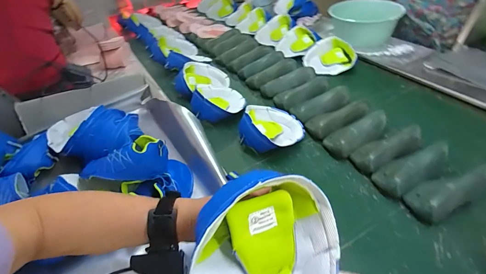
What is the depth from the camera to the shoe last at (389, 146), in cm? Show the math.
Opposite edges: (354, 165), (421, 130)
Real size across the line of sight ≈ 20.0 cm
Size in pixels = √((421 − 354)² + (165 − 130)²) = 76 px
Focal length ≈ 290 px
Distance from the camera = focal length × real size ÷ size in pixels = 290 × 20.0 ÷ 76 = 76.3 cm
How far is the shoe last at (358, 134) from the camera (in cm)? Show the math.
Opposite edges: (328, 152), (386, 116)
Real size across the line of sight ≈ 19.4 cm
Size in pixels = √((386 − 328)² + (152 − 116)²) = 68 px
Distance from the camera = focal length × real size ÷ size in pixels = 290 × 19.4 ÷ 68 = 82.7 cm
